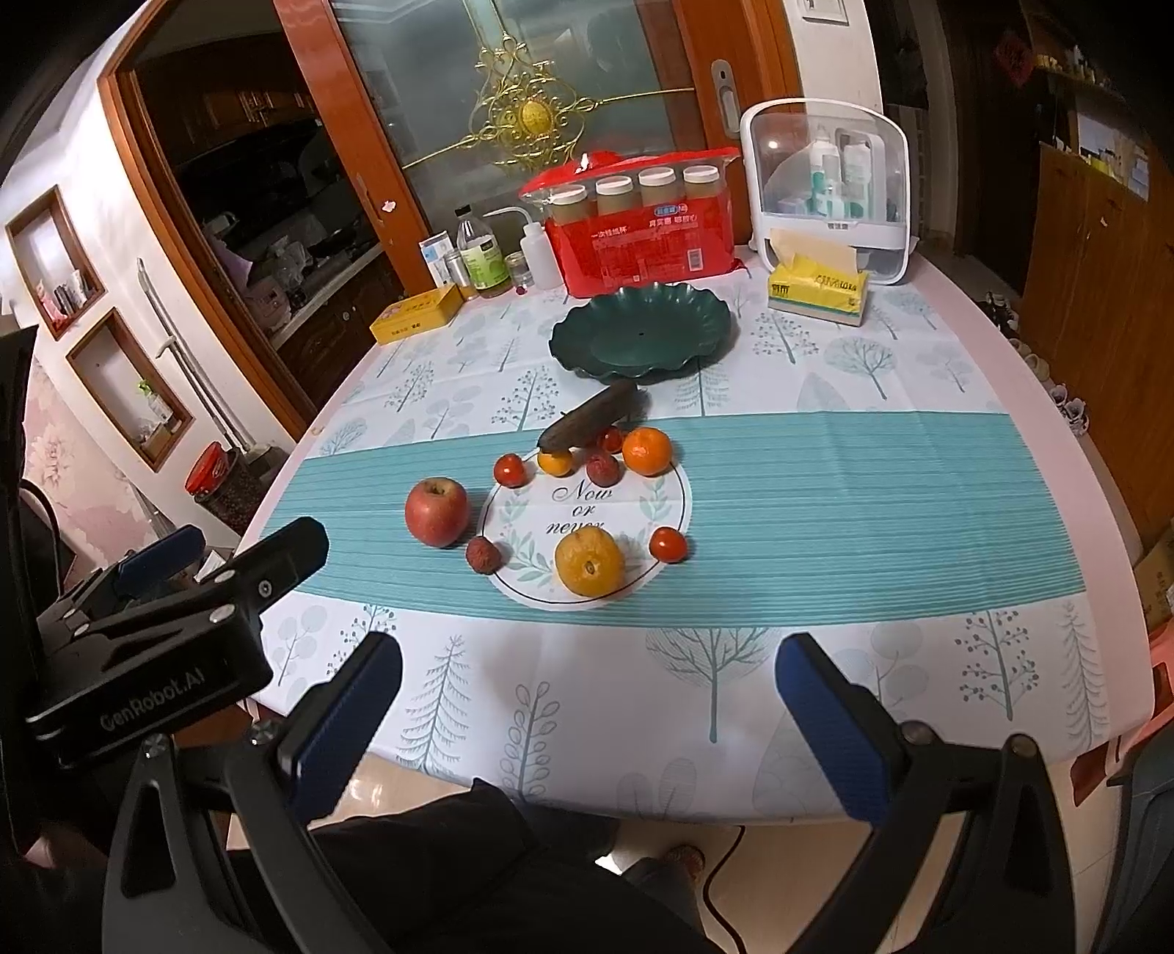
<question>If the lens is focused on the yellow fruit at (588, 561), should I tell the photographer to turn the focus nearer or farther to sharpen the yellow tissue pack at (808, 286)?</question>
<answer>farther</answer>
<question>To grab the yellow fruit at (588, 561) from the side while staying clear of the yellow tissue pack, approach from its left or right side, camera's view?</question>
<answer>left</answer>
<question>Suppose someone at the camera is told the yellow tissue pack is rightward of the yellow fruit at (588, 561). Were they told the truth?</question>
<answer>yes</answer>
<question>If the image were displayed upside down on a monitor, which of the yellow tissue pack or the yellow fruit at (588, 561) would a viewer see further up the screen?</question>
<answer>the yellow fruit</answer>
